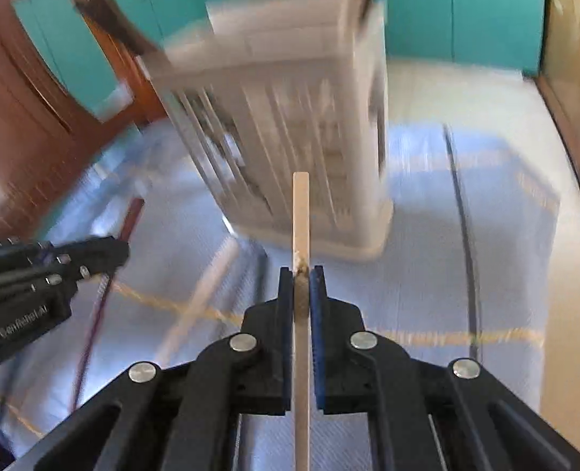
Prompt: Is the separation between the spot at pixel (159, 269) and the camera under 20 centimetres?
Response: no

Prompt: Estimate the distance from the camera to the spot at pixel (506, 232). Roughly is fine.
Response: 20 centimetres

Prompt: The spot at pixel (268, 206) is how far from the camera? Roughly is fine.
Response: 24 centimetres

